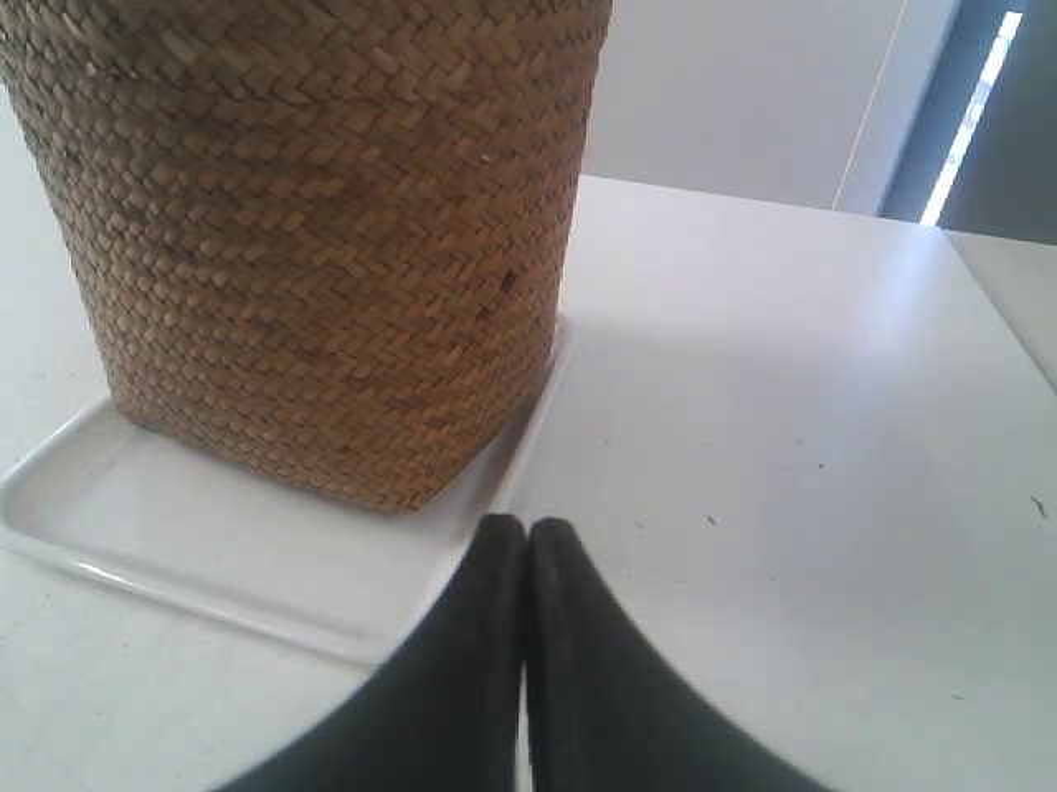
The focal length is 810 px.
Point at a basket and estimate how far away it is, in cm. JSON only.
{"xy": [314, 197], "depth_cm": 25.1}
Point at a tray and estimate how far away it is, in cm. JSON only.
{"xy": [111, 504], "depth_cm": 33.7}
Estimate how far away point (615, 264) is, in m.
0.56
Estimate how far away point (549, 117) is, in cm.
28.0
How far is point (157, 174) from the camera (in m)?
0.25
